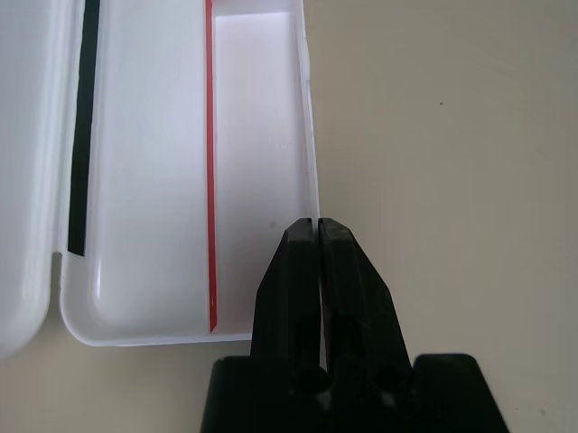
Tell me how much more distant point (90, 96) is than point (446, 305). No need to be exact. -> Estimated 2 centimetres.
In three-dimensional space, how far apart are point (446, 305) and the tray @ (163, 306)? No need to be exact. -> Roughly 10 centimetres.
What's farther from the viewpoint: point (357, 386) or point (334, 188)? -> Point (334, 188) is farther.
